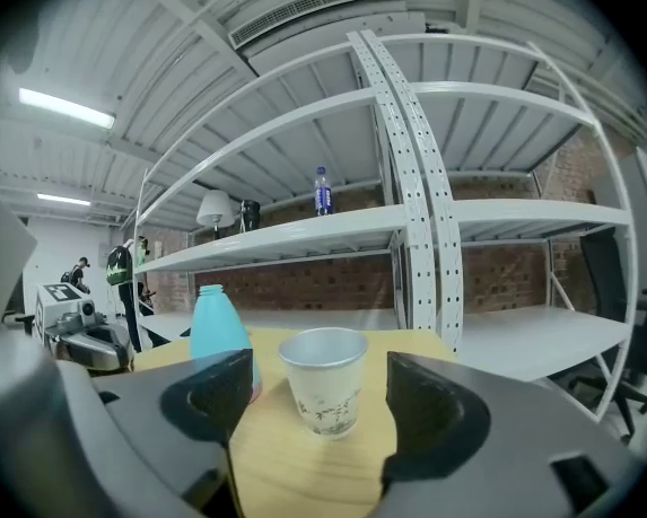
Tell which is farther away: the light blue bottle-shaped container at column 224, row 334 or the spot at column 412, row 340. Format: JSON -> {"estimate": "spot at column 412, row 340"}
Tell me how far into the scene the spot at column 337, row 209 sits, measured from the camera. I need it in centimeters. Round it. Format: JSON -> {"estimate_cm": 110}
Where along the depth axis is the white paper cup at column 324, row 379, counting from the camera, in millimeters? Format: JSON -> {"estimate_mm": 102}
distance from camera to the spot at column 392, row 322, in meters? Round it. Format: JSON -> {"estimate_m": 0.72}
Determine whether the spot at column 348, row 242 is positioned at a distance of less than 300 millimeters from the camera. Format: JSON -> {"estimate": false}
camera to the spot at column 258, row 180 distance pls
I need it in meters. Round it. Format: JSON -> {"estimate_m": 0.90}
